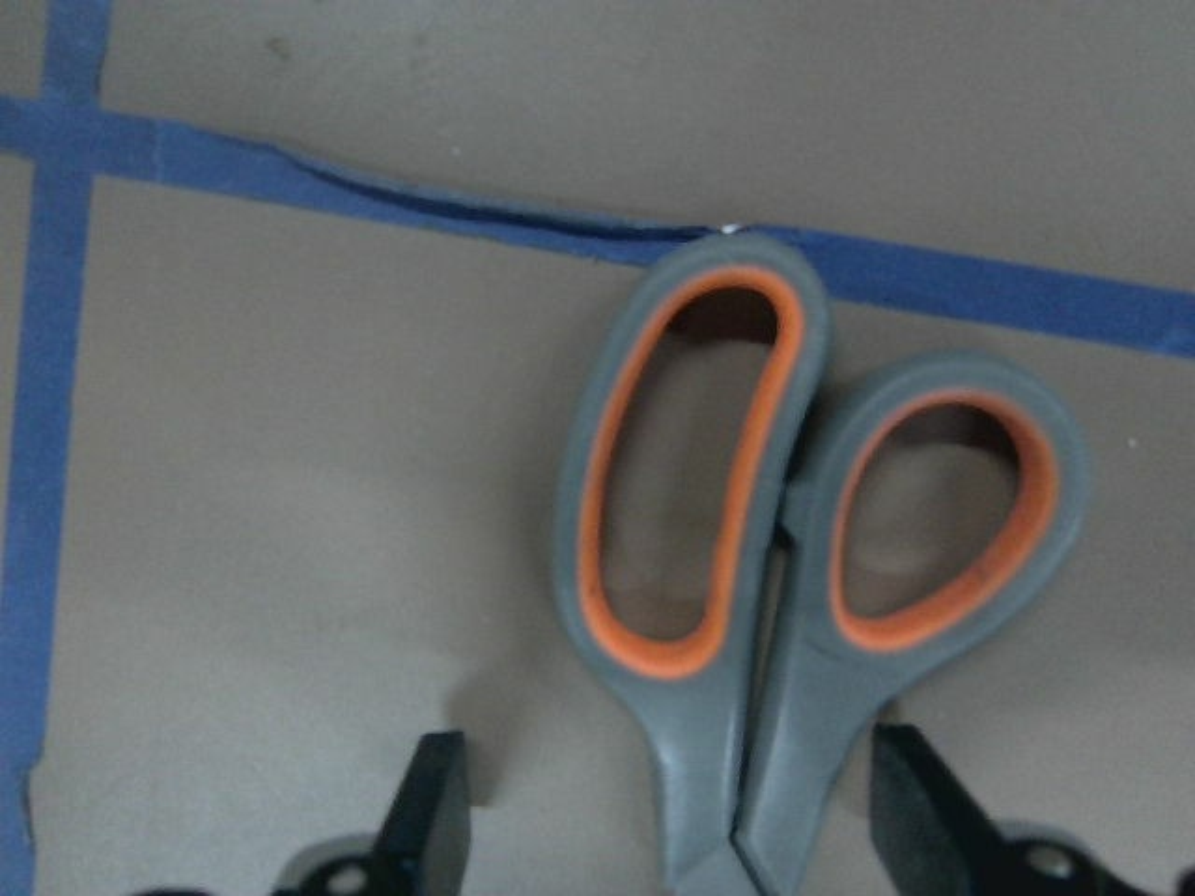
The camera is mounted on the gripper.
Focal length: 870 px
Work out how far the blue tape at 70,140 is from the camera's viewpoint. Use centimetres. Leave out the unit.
13.8

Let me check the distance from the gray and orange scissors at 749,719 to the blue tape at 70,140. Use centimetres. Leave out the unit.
14.4

